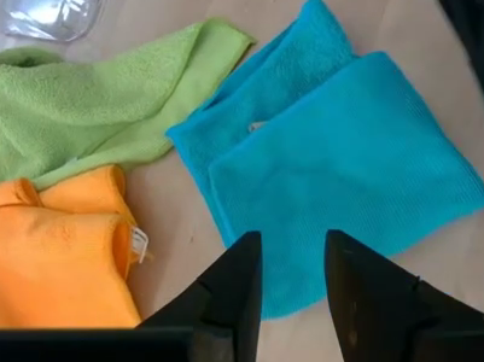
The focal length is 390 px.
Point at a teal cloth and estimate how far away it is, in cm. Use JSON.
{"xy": [349, 164], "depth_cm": 24.5}
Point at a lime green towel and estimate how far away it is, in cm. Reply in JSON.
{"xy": [83, 115], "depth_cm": 31.8}
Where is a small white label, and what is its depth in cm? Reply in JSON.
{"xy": [139, 240], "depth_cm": 28.8}
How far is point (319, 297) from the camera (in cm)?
23.6
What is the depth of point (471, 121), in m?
0.23
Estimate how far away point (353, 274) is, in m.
0.08
